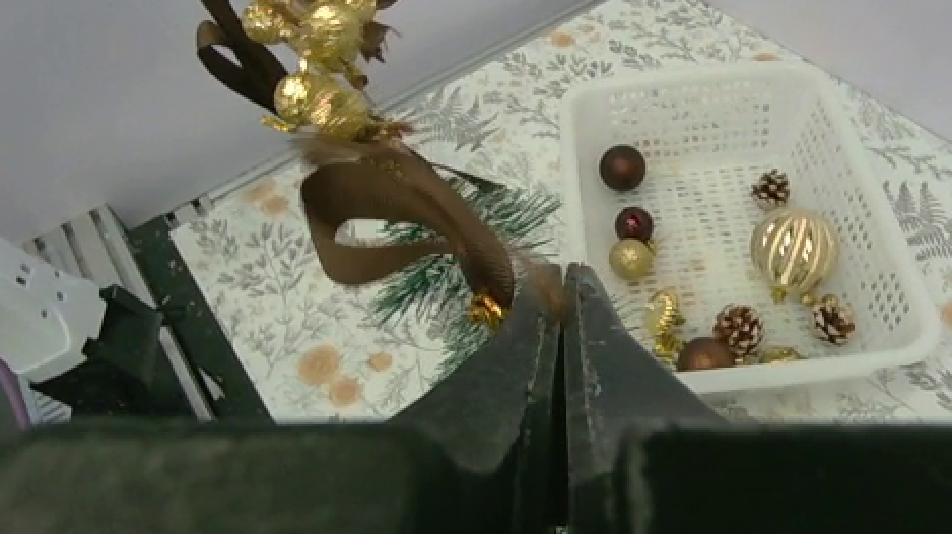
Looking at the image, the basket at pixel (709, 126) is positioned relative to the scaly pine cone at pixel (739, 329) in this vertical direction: up.
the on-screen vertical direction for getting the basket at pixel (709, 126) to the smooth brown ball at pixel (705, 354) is down
